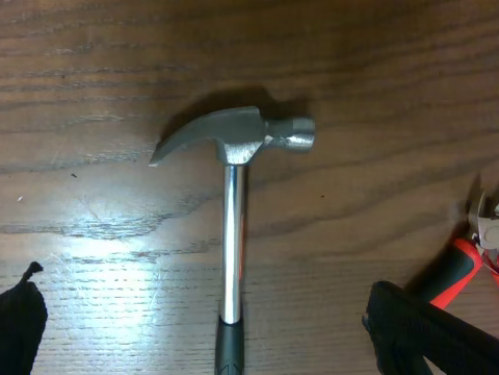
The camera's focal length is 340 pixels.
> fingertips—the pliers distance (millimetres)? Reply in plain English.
Straight-line range from the fingertips to the pliers: 142 mm.
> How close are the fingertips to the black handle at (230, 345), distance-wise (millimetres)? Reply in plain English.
The distance separating the black handle at (230, 345) from the fingertips is 89 mm.
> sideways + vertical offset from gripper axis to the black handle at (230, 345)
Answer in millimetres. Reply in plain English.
To center the black handle at (230, 345) on the tool axis, the gripper moves 14 mm right and 72 mm down.
